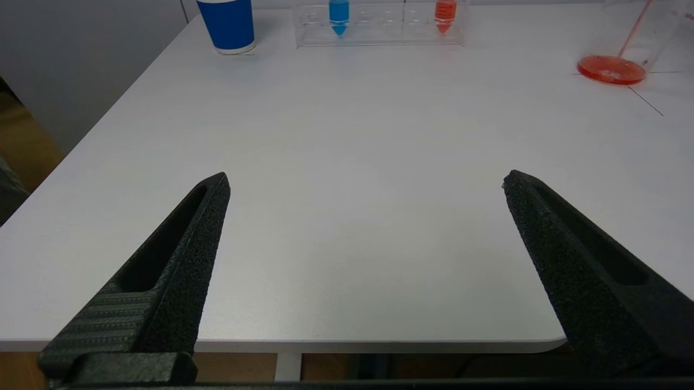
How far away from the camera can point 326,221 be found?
0.281 meters

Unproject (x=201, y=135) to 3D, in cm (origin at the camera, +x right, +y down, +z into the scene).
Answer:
(-15.1, -6.1, 37.0)

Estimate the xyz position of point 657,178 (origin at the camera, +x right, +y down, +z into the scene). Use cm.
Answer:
(27.9, -1.2, 30.7)

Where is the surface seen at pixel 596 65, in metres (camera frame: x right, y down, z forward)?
(0.313, -0.157, 0.428)

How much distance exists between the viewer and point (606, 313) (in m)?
0.073

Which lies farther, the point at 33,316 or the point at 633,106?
the point at 633,106

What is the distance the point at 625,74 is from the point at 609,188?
0.210 meters

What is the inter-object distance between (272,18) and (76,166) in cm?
39.7

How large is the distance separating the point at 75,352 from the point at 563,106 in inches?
17.93

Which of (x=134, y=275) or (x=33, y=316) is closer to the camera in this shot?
(x=134, y=275)

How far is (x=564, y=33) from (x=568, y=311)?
0.579 metres

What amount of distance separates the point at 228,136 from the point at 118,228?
0.452 ft

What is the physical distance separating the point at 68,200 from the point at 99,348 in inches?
12.49

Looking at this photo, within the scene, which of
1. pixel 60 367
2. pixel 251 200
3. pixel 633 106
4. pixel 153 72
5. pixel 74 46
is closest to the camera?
pixel 60 367

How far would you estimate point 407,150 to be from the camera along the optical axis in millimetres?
342

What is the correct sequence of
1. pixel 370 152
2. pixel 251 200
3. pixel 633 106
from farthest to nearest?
1. pixel 633 106
2. pixel 370 152
3. pixel 251 200

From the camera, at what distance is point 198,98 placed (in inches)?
16.61

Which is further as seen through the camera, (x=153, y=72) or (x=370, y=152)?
(x=153, y=72)

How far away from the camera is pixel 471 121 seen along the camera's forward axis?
1.223ft

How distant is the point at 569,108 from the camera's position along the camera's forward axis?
38.5 cm

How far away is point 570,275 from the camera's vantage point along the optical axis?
8.5 centimetres

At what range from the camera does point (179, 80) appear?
17.85 inches

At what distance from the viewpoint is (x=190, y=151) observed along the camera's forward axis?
351 millimetres
